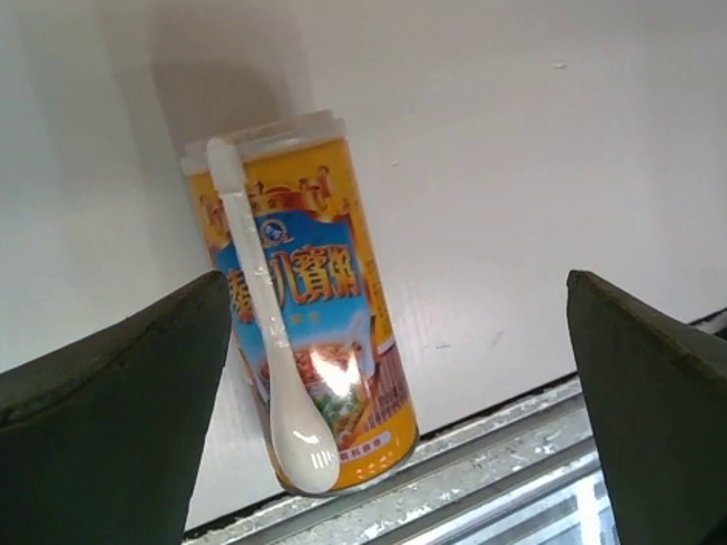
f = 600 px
Prompt: Say whether the arm needs to shift left or right to align with the white spoon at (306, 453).
Response: Left

